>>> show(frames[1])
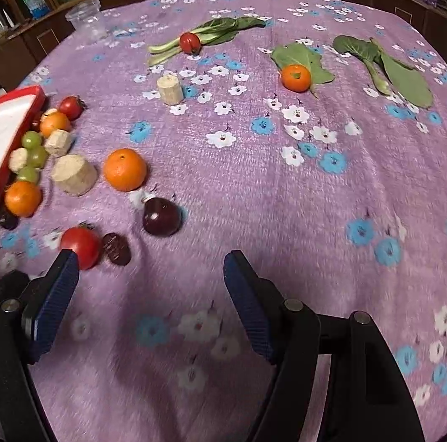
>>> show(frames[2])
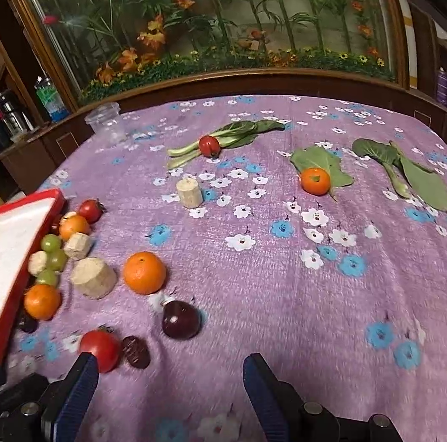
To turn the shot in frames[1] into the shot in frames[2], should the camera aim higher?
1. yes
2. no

1

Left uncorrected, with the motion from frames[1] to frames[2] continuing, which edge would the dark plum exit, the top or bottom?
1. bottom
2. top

1

